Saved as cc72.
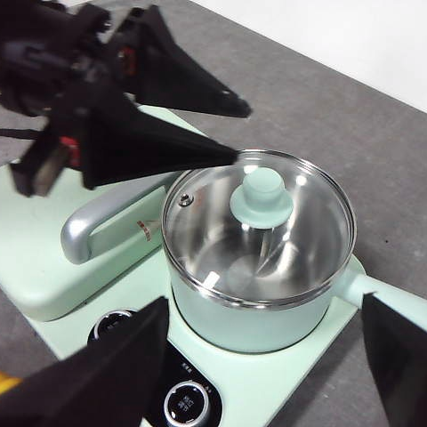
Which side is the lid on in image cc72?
right
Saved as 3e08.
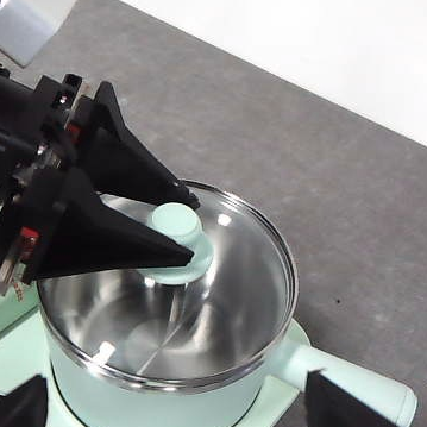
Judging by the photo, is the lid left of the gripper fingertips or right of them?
left
